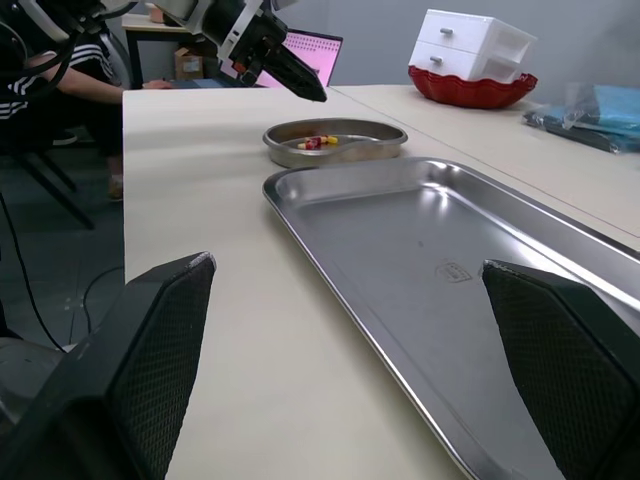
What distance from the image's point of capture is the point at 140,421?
0.200ft

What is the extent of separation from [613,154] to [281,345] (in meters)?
0.58

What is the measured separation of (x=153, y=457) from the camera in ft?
0.21

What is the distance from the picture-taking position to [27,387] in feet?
1.05

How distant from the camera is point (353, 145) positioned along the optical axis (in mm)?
408

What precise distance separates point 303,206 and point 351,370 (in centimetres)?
17.4

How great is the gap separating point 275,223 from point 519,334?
0.24 metres

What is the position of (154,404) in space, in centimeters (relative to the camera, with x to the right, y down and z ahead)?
(-2.8, 2.7, 6.6)

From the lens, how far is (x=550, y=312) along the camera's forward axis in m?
0.07

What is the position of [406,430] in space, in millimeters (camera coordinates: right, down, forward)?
(37, 79, 163)

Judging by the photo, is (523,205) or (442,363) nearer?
(442,363)

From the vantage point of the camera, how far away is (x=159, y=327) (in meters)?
0.07

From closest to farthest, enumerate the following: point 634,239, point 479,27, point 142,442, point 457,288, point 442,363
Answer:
point 142,442 < point 442,363 < point 457,288 < point 634,239 < point 479,27

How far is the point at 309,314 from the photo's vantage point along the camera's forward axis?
0.22 m

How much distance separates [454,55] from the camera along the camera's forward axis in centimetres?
71.4

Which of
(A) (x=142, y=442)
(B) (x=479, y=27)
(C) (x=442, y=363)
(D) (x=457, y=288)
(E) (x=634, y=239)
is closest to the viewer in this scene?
(A) (x=142, y=442)

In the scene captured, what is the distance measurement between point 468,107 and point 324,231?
57.1 cm

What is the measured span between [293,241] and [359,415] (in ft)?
0.48

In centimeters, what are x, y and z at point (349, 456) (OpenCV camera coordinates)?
(1.2, 8.4, 15.3)

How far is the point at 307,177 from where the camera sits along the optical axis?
34.5 cm

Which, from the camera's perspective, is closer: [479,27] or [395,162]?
[395,162]

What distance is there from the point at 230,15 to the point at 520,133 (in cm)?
47.1
